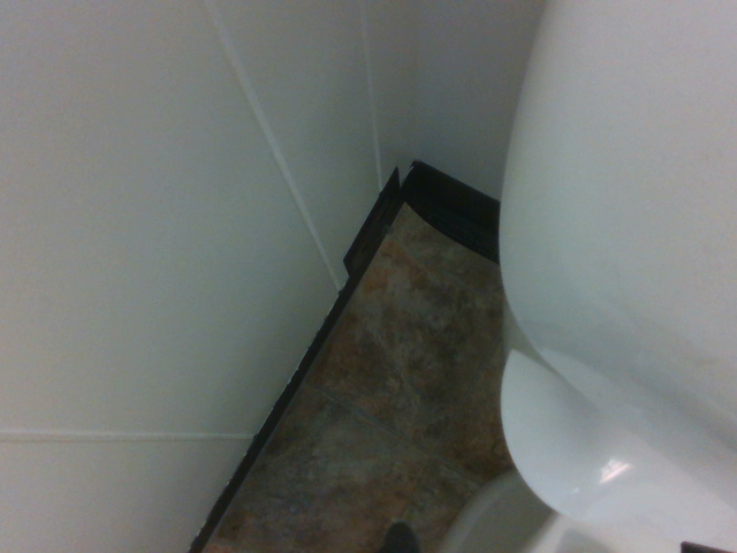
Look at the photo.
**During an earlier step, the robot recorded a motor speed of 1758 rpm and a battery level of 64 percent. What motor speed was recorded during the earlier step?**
1758 rpm

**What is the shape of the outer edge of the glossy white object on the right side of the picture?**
Its outer edge is smoothly curved and rounded.

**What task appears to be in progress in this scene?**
Possibly cleaning or inspecting a restroom

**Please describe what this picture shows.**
The picture shows the corner of a room with pale panelled walls, dark baseboard trim, a mottled brown tile-patterned floor, and a glossy white fixture resembling a toilet on the right.

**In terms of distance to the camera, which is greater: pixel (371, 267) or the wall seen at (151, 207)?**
Pixel (371, 267).

